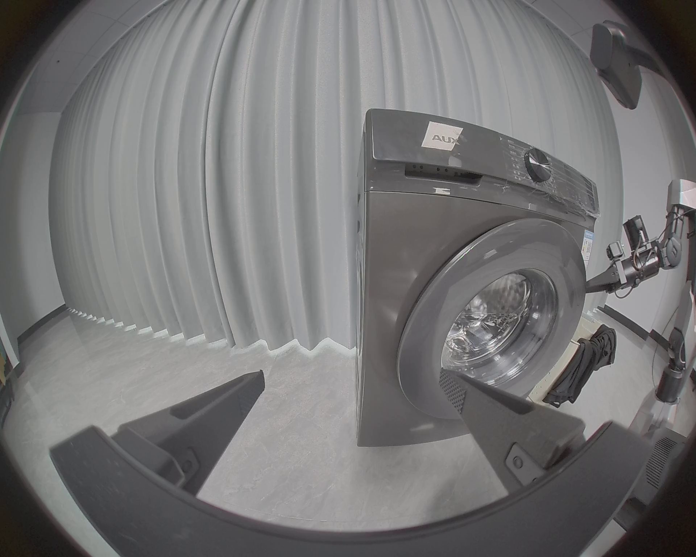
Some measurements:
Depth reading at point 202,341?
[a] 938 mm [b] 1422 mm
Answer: a
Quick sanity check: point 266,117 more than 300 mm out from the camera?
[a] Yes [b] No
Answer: a
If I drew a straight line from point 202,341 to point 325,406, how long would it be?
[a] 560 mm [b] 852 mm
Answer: b
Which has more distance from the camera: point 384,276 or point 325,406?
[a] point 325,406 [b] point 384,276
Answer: a
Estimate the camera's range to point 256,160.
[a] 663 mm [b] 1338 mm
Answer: a
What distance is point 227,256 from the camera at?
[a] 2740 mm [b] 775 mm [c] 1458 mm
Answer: b
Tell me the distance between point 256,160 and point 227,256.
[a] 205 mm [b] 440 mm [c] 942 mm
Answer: b
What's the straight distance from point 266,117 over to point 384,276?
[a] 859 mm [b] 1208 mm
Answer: a
